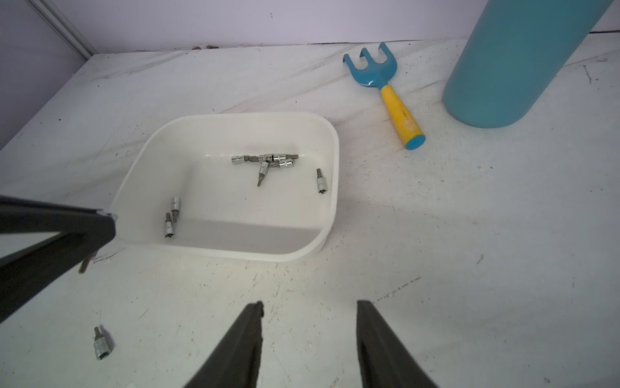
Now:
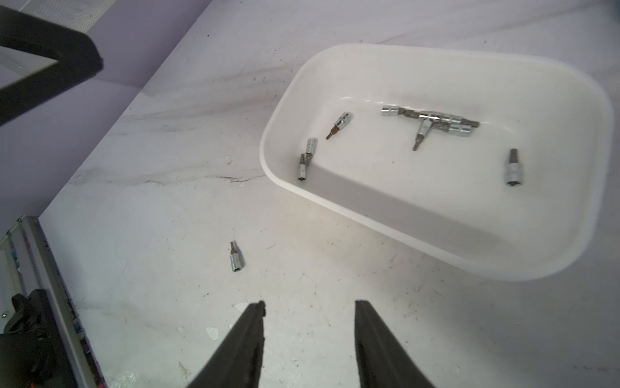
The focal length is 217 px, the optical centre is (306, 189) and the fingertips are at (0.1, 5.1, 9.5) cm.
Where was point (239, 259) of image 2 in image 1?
[105, 343]
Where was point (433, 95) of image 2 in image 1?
[265, 143]
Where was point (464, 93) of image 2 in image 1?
[279, 138]
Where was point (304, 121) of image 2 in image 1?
[164, 184]
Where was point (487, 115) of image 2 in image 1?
[300, 149]
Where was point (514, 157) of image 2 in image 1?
[319, 174]
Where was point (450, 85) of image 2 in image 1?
[269, 134]
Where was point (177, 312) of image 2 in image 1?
out of view
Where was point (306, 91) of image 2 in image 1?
[159, 158]
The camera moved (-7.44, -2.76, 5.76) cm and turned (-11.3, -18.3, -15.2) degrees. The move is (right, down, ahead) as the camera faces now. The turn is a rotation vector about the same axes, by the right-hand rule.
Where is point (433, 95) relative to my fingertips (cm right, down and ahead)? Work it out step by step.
Match in image 1: (265, 143)
Lens distortion: small
With the camera's turn undone = (265, 143) rotated by (11.3, 18.3, 15.2) degrees = (354, 95)
Shift in x = 354 - 433 = -79 px
Pixels from centre = 354 - 306 = 48 px
Depth = (focal length * move right - pixels from centre * move ahead) / shift = (217 * (-7.44) - 48 * 5.76) / (-79) = (-1614.48 - 276.48) / (-79) = -1890.96 / (-79) = 23.9 cm
Right of the camera: about 14.0 cm
Down from the camera: about -9.6 cm
Offset = (right, down, depth) - fingertips = (14.0, -9.6, 23.9) - (0.1, 5.1, 9.5) = (13.9, -14.7, 14.4) cm
Would closing now pinch that exact spot? no
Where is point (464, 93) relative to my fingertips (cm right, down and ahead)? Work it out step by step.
Match in image 1: (279, 138)
Lens distortion: small
With the camera's turn undone = (279, 138) rotated by (11.3, 18.3, 15.2) degrees = (371, 92)
Shift in x = 371 - 464 = -93 px
Pixels from centre = 371 - 306 = 65 px
Depth = (focal length * move right - pixels from centre * move ahead) / shift = (217 * (-7.44) - 65 * 5.76) / (-93) = (-1614.48 - 374.4) / (-93) = -1988.88 / (-93) = 21.4 cm
Right of the camera: about 15.6 cm
Down from the camera: about -8.8 cm
Offset = (right, down, depth) - fingertips = (15.6, -8.8, 21.4) - (0.1, 5.1, 9.5) = (15.5, -13.9, 11.9) cm
Would closing now pinch that exact spot? no
